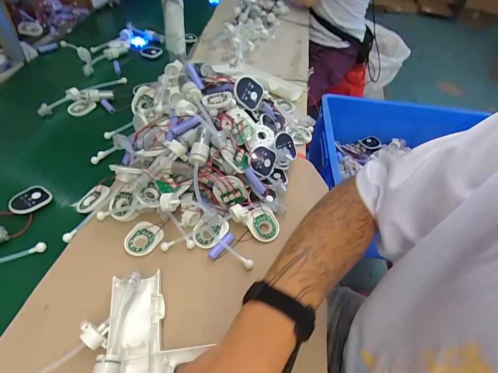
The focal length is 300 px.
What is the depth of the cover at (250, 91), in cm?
52.5
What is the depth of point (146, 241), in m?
0.471
